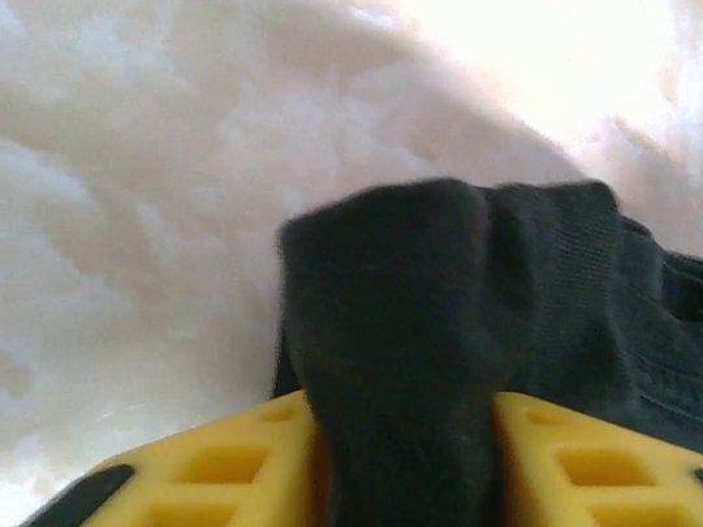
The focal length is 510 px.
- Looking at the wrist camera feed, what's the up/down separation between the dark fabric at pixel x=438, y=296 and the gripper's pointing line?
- 30 mm up.
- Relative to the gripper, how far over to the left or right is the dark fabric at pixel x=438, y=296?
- 4 mm right.
